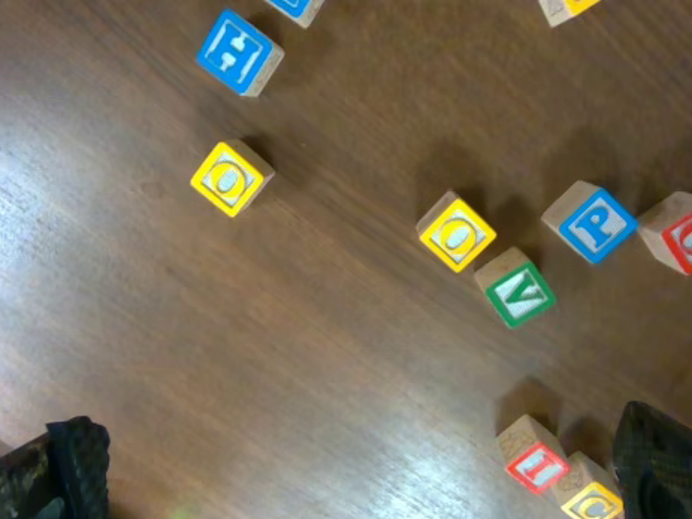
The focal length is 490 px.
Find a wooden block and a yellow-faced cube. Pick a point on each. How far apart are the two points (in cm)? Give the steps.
Wooden block: pixel (456, 234), depth ~ 26.2 cm
Yellow-faced cube: pixel (233, 174), depth ~ 26.2 cm
Offset in the image plane ~ 12.4 cm
Depth offset = 26.2 - 26.2 = 0.0 cm
Distance = sqrt(offset in the image plane**2 + depth offset**2) = sqrt(12.4**2 + 0.0**2) = 12.4 cm
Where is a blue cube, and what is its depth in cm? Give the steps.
Pixel: (241, 54)
Edges: (221, 81), (257, 30)
Span in the image = sqrt((257 - 221)**2 + (81 - 30)**2) = 62 px
Real span ~ 3.1 cm
Distance from the camera = focal length * real span / span in the image = 490 * 3.1 / 62 = 24.5 cm
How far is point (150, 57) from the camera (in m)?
0.28
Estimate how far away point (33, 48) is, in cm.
28.0
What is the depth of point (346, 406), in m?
0.34
